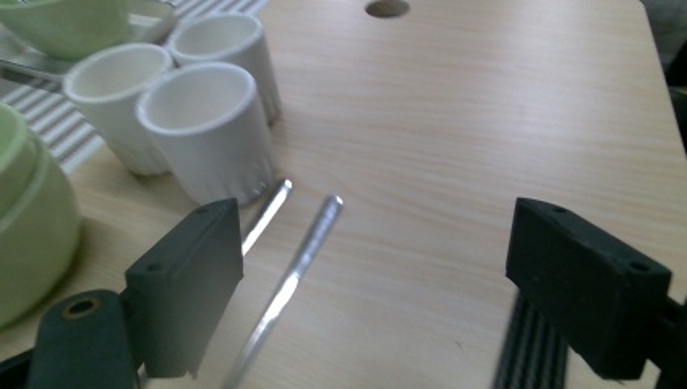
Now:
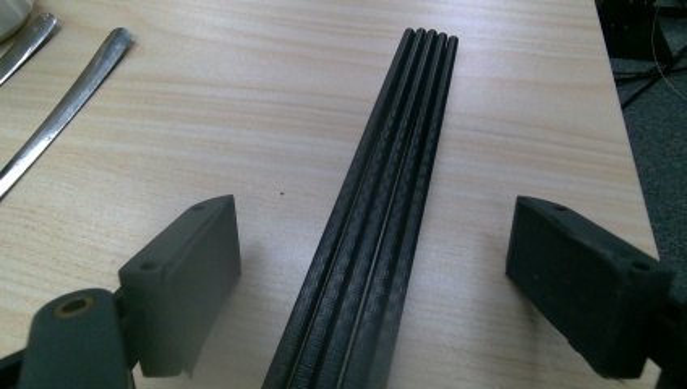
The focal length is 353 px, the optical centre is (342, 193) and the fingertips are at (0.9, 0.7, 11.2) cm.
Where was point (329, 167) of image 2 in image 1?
[487, 325]
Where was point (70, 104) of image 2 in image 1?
[306, 251]
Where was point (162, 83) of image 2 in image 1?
[364, 241]
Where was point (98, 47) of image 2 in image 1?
[318, 207]
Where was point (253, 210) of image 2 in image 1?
[441, 355]
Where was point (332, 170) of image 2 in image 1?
[493, 330]
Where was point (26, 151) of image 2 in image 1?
[283, 285]
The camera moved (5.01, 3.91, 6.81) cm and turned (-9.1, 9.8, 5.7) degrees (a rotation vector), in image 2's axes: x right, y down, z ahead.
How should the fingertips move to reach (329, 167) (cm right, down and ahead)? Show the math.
Match in image 1: (487, 325)
Lens distortion: small
Without the rotation = (487, 325) rotated by (9.1, -9.8, -5.7) degrees = (425, 248)
Parallax in x = 425 − 329 = 96 px
Pixels from centre = 425 − 342 = 83 px
Depth = (focal length × move right − pixels from centre × move ahead) ÷ parallax = (353 × 5.01 − 83 × 6.81) ÷ 96 = (1768.53 − 565.23) ÷ 96 = 1203.3 ÷ 96 = 12.5 cm
Right of the camera = (x − centre x) × depth ÷ focal length = (329 − 342) × 12.5 ÷ 353 = -0.5 cm
Down from the camera = (y − centre y) × depth ÷ focal length = (167 − 193) × 12.5 ÷ 353 = -0.9 cm
Offset = (right, down, depth) − fingertips = (-0.5, -0.9, 12.5) − (0.9, 0.7, 11.2) = (-1.4, -1.6, 1.3) cm
Between the fingers? no
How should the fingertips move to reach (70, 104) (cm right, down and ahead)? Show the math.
Match in image 1: (306, 251)
Lens distortion: small
Without the rotation = (306, 251) rotated by (9.1, -9.8, -5.7) degrees = (248, 202)
Parallax in x = 248 − 70 = 178 px
Pixels from centre = 248 − 342 = -94 px
Depth = (focal length × move right − pixels from centre × move ahead) ÷ parallax = (353 × 5.01 − (-94) × 6.81) ÷ 178 = (1768.53 − (-640.14)) ÷ 178 = 2408.67 ÷ 178 = 13.5 cm
Right of the camera = (x − centre x) × depth ÷ focal length = (70 − 342) × 13.5 ÷ 353 = -10.4 cm
Down from the camera = (y − centre y) × depth ÷ focal length = (104 − 193) × 13.5 ÷ 353 = -3.4 cm
Offset = (right, down, depth) − fingertips = (-10.4, -3.4, 13.5) − (0.9, 0.7, 11.2) = (-11.3, -4.1, 2.3) cm
Between the fingers? no
